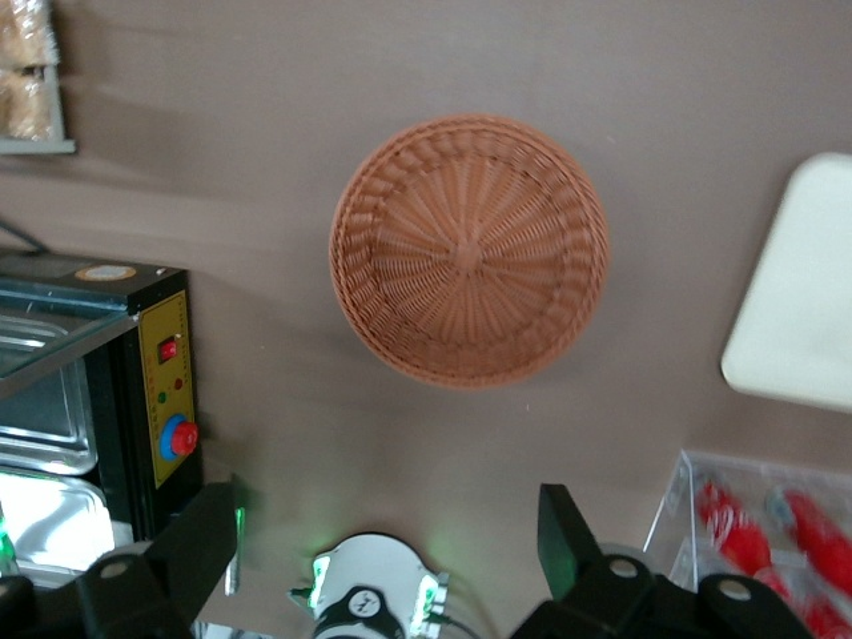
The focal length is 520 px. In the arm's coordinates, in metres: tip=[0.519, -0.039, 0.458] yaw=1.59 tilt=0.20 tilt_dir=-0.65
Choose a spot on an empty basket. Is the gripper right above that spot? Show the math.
Empty basket: pixel (469, 250)
Where the gripper would land: (465, 248)
Offset right in the image: about 0.005 m
Offset up in the image: about -0.003 m
Image right, in the arm's axes = (cos(yaw), sin(yaw)) = (cos(1.59), sin(1.59)) = (-0.019, 1.000)
Image up, in the arm's axes = (-sin(yaw), cos(yaw)) = (-1.000, -0.019)
Move = offset right * image right + offset up * image up = 0.005 * (-0.019, 1.000) + (-0.003) * (-1.000, -0.019) = (0.003, 0.005) m
New position = tip + move = (0.519, -0.039) + (0.003, 0.005) = (0.522, -0.034) m
Length of the move = sqrt(0.003^2 + 0.005^2) = 0.006 m
Lined up (within 0.02 m)? 0.006 < 0.02, so yes
